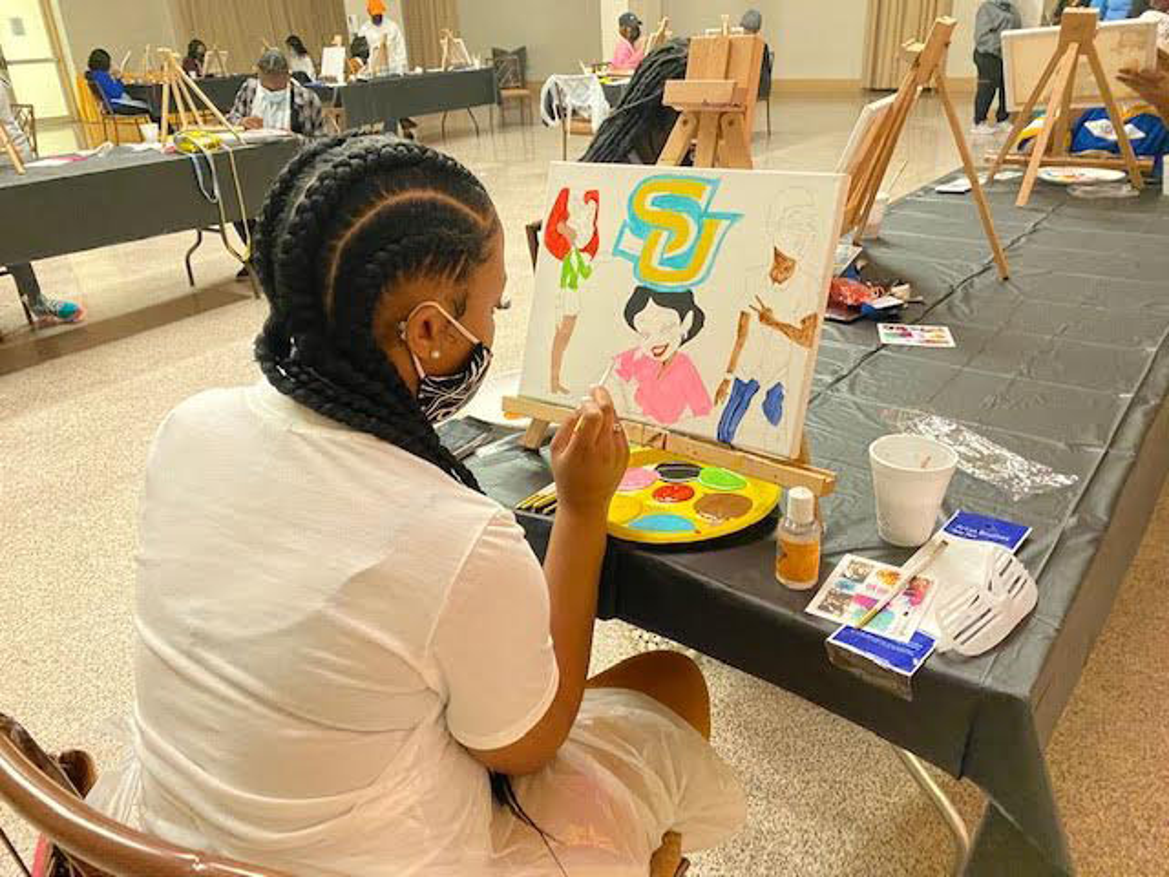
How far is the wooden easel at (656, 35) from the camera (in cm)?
649.6
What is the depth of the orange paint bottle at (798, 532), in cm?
100.3
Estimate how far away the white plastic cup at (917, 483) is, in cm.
106.0
